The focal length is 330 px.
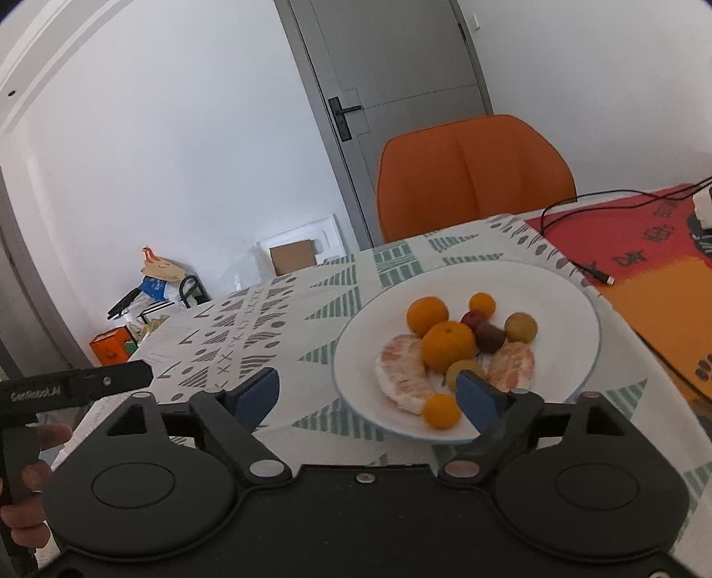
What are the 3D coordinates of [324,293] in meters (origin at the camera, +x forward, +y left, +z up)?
(0.446, 0.056, 0.001)

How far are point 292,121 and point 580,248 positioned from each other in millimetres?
1522

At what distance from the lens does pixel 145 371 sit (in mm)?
178

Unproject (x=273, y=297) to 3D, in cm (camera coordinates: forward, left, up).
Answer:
(49.4, 14.0, -0.5)

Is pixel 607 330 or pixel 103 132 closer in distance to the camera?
pixel 607 330

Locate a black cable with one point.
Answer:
[574,262]

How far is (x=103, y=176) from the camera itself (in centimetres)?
151.6

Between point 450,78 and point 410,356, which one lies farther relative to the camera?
point 450,78

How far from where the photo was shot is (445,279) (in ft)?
1.05

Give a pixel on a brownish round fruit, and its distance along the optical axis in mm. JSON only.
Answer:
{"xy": [521, 327], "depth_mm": 237}

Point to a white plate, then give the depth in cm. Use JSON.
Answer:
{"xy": [565, 311], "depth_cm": 22.6}

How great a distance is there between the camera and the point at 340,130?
59.11 inches

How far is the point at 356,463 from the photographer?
0.679ft

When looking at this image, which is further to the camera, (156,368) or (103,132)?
(103,132)

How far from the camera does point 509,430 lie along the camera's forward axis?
0.228 ft

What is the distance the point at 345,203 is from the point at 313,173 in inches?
8.96

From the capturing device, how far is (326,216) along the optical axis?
171.0 cm

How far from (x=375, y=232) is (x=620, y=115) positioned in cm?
132.1

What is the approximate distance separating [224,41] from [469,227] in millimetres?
1681

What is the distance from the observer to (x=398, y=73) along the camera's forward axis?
1.36 metres
